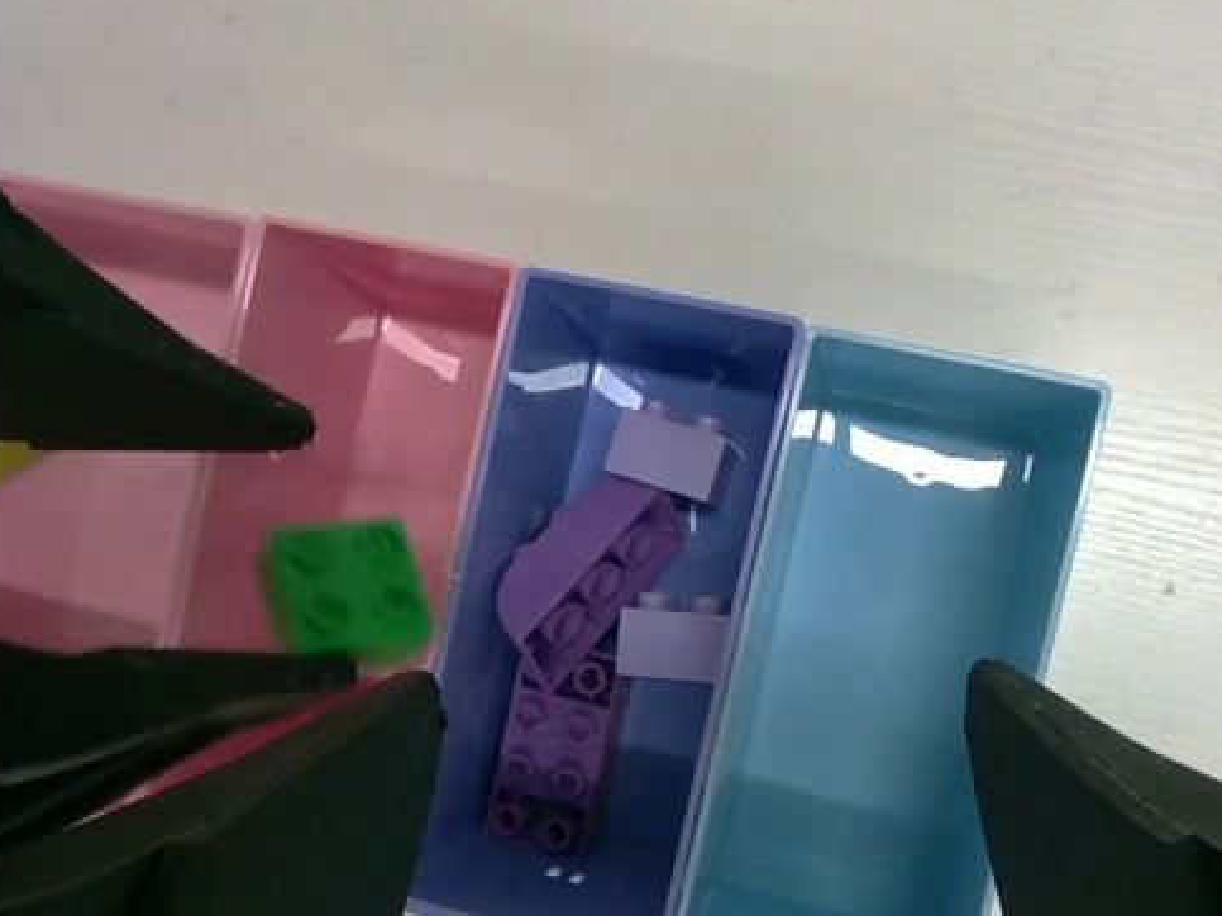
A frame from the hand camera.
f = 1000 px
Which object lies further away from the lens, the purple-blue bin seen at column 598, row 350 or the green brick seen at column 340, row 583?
The purple-blue bin.

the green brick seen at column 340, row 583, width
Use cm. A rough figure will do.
3 cm.

